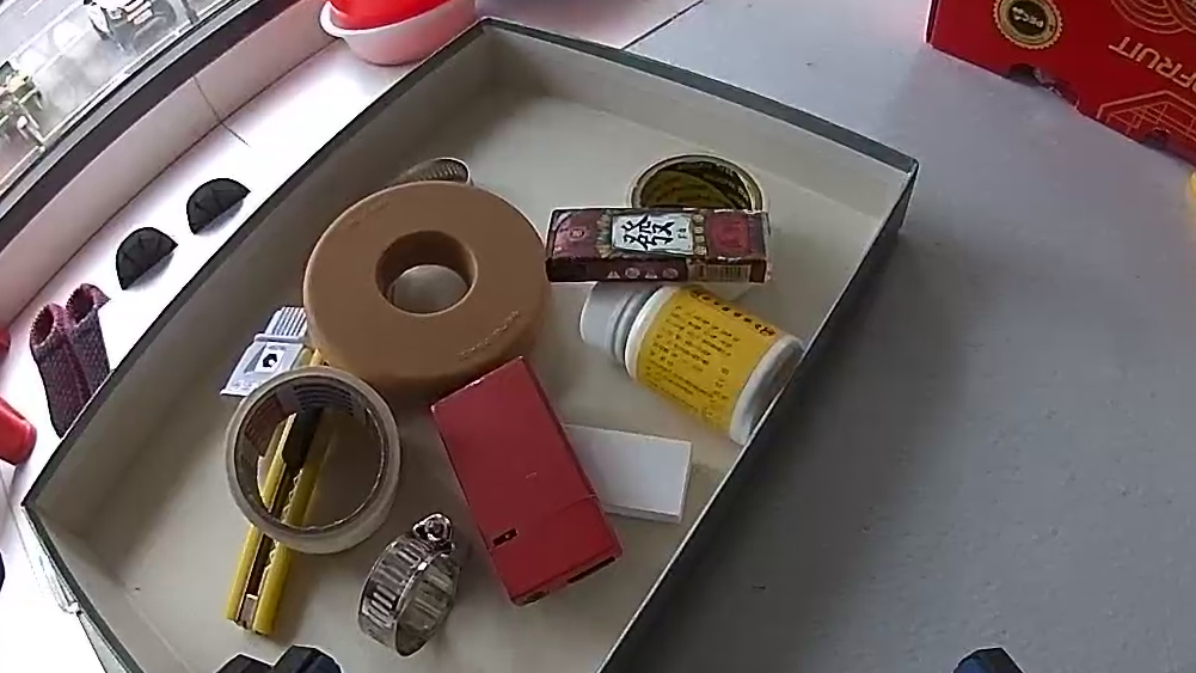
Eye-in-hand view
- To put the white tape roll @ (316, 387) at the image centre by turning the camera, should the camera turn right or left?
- Left
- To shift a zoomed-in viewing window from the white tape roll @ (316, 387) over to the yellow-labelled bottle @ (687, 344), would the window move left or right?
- Right
